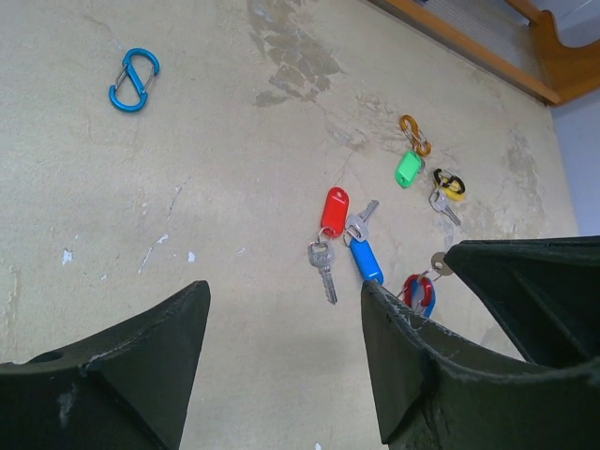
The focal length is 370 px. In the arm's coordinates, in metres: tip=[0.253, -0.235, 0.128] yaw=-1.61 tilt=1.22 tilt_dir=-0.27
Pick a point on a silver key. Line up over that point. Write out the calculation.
Silver key: pixel (322, 257)
Going straight down, the gripper lands at: (198, 312)
Offset right in the picture ≈ 0.097 m
Offset up in the picture ≈ 0.050 m
Picture right, in the arm's axes = (cos(yaw), sin(yaw)) = (cos(-1.61), sin(-1.61)) = (-0.039, -0.999)
Picture up, in the arm's axes = (-sin(yaw), cos(yaw)) = (0.999, -0.039)
Move = offset right * picture right + offset up * picture up = 0.097 * (-0.039, -0.999) + 0.050 * (0.999, -0.039) = (0.046, -0.099) m
New position = tip + move = (0.253, -0.235) + (0.046, -0.099) = (0.299, -0.334) m
Length of the move = sqrt(0.046^2 + (-0.099)^2) = 0.109 m
Lined up before the move (within 0.02 m)? 0.109 >= 0.02, so no
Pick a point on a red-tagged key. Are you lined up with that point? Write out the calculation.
Red-tagged key: pixel (338, 201)
Going straight down, the gripper lands at: (198, 312)
Offset right in the picture ≈ 0.113 m
Offset up in the picture ≈ 0.102 m
Picture right, in the arm's axes = (cos(yaw), sin(yaw)) = (cos(-1.61), sin(-1.61)) = (-0.039, -0.999)
Picture up, in the arm's axes = (-sin(yaw), cos(yaw)) = (0.999, -0.039)
Move = offset right * picture right + offset up * picture up = 0.113 * (-0.039, -0.999) + 0.102 * (0.999, -0.039) = (0.097, -0.117) m
New position = tip + move = (0.253, -0.235) + (0.097, -0.117) = (0.350, -0.352) m
Length of the move = sqrt(0.097^2 + (-0.117)^2) = 0.152 m
Lined up (within 0.02 m)? 0.152 >= 0.02, so no
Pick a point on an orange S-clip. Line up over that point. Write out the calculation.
Orange S-clip: pixel (422, 145)
Going straight down, the gripper lands at: (198, 312)
Offset right in the picture ≈ 0.233 m
Offset up in the picture ≈ 0.195 m
Picture right, in the arm's axes = (cos(yaw), sin(yaw)) = (cos(-1.61), sin(-1.61)) = (-0.039, -0.999)
Picture up, in the arm's axes = (-sin(yaw), cos(yaw)) = (0.999, -0.039)
Move = offset right * picture right + offset up * picture up = 0.233 * (-0.039, -0.999) + 0.195 * (0.999, -0.039) = (0.186, -0.240) m
New position = tip + move = (0.253, -0.235) + (0.186, -0.240) = (0.439, -0.475) m
Length of the move = sqrt(0.186^2 + (-0.240)^2) = 0.304 m
Lined up before the move (within 0.02 m)? 0.304 >= 0.02, so no
